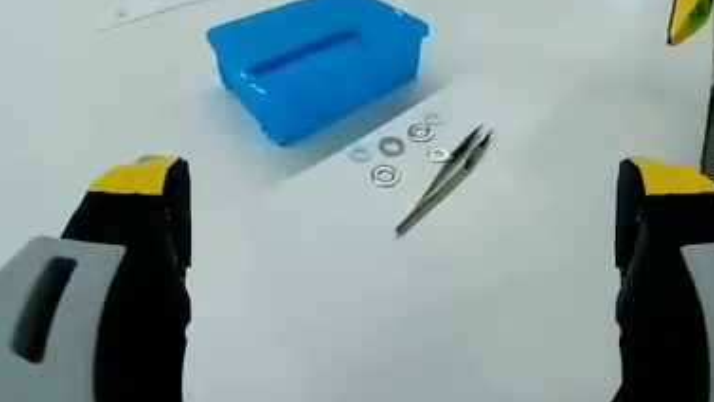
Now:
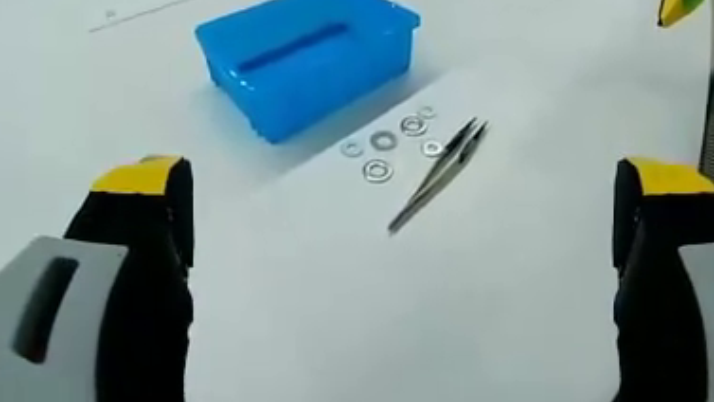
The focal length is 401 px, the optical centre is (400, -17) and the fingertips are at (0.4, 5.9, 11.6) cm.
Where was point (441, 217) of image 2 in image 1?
[446, 221]
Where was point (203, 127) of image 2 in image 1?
[212, 129]
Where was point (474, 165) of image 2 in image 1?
[479, 172]
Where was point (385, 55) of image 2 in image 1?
[393, 63]
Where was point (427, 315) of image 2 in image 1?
[431, 316]
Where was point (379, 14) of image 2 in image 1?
[389, 22]
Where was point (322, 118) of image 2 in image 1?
[331, 123]
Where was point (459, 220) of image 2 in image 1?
[464, 225]
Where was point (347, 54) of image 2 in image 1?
[355, 60]
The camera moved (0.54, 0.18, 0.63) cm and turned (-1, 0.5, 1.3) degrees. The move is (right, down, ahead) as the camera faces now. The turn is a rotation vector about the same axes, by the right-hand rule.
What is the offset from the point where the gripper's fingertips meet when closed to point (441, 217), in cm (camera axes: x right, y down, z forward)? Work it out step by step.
In image 1: (446, 221)
Lens distortion: too large to triangulate
Depth by eye ≈ 21.4 cm
Right of the camera ≈ 2.5 cm
Down from the camera ≈ 14.3 cm
From the fingertips = (right, down, depth) - fingertips = (2.5, 14.3, 21.4) - (0.4, 5.9, 11.6) = (2.1, 8.4, 9.8) cm
Would the fingertips close on that exact spot? no
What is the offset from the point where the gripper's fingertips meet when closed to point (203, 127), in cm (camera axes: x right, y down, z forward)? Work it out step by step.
In image 1: (212, 129)
Lens distortion: too large to triangulate
Depth by eye ≈ 26.8 cm
Right of the camera ≈ -15.2 cm
Down from the camera ≈ 11.2 cm
From the fingertips = (right, down, depth) - fingertips = (-15.2, 11.2, 26.8) - (0.4, 5.9, 11.6) = (-15.6, 5.3, 15.2) cm
Would the fingertips close on that exact spot? no
